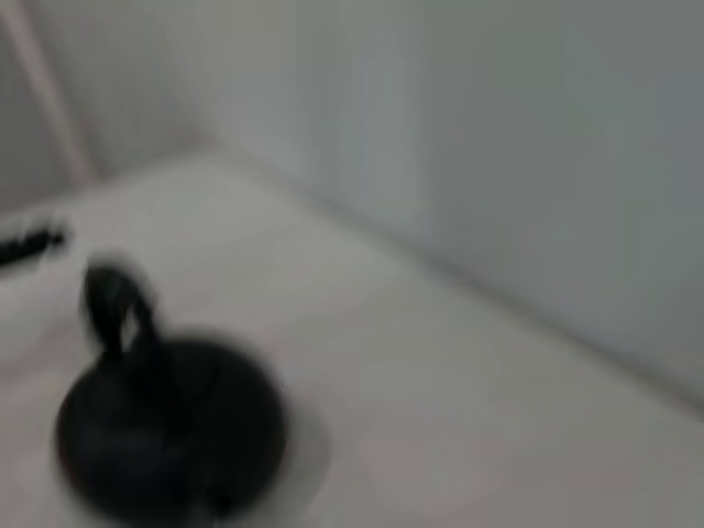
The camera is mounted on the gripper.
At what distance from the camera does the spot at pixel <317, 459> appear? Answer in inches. roughly 15.0 inches
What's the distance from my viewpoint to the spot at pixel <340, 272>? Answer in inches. roughly 20.7 inches
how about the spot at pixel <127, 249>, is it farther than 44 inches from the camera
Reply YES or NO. NO
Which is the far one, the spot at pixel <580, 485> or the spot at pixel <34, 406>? the spot at pixel <34, 406>
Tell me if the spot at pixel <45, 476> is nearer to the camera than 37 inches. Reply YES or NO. YES
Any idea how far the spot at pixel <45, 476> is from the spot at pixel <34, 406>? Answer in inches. roughly 2.6 inches
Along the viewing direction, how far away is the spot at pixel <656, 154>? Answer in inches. roughly 13.6 inches
